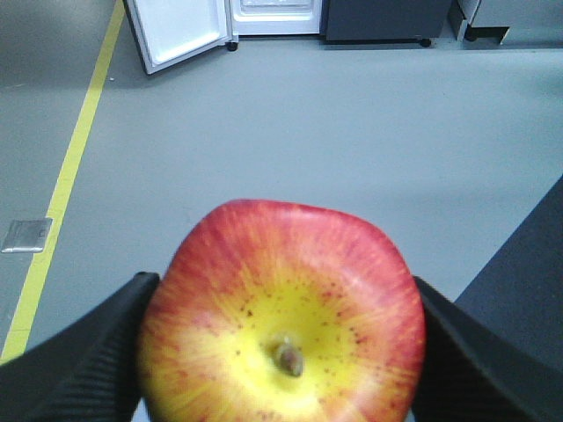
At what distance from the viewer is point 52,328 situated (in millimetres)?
1140

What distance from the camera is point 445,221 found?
134.2 cm

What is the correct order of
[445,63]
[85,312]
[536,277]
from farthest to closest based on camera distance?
1. [445,63]
2. [85,312]
3. [536,277]

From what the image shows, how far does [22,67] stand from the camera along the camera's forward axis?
69.73 inches

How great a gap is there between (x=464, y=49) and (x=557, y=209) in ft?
5.183

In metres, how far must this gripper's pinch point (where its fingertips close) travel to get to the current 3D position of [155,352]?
0.046

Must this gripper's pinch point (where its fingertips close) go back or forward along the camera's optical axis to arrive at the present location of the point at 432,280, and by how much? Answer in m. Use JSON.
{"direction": "forward", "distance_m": 1.107}

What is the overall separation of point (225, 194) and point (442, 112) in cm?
87.2

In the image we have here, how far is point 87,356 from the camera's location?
77 millimetres

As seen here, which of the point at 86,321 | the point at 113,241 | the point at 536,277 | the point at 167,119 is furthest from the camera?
the point at 167,119

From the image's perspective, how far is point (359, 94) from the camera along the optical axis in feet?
5.526

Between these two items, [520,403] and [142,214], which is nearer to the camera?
[520,403]

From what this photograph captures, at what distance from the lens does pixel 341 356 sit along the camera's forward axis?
9.5 centimetres

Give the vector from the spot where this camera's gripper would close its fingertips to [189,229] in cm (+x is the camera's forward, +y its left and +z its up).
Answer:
(119.8, 27.6, -6.8)

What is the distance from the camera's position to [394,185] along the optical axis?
4.670 feet

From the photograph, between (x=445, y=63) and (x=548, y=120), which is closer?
(x=548, y=120)

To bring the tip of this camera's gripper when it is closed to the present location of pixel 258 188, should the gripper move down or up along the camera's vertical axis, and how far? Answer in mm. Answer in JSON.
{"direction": "up", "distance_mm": 60}

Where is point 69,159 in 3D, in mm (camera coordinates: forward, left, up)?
(1480, 714, 131)

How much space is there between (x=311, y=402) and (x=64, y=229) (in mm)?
1394

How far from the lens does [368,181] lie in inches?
56.38

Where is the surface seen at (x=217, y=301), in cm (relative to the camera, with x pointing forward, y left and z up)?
(9.6, 1.4, -2.3)

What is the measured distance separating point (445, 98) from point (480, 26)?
41.1cm

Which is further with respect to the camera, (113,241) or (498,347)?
(113,241)

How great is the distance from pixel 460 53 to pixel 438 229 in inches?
36.43

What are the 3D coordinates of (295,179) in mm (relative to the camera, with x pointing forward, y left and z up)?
(1434, -49, 60)

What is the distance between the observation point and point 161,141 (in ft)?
5.026

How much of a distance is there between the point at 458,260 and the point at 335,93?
2.581 ft
